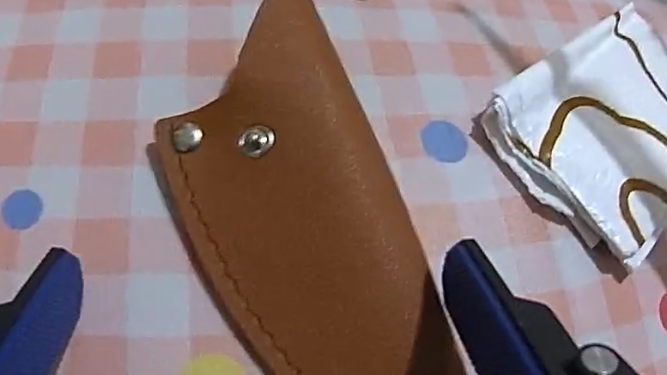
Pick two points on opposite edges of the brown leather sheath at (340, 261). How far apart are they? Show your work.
Real size ~ 5.1 cm
Endpoints: (221, 315), (415, 229)
Size in pixels = sqrt((415 - 221)**2 + (315 - 229)**2) = 212 px
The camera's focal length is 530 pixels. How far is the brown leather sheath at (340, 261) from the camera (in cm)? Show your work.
Distance = focal length * real size / size in pixels = 530 * 5.1 / 212 = 12.8 cm
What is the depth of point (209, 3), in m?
0.177
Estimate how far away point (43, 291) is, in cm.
9.3
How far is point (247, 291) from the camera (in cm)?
11.6
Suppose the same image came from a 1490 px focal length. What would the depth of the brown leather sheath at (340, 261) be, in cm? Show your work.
Distance = focal length * real size / size in pixels = 1490 * 5.1 / 212 = 35.8 cm
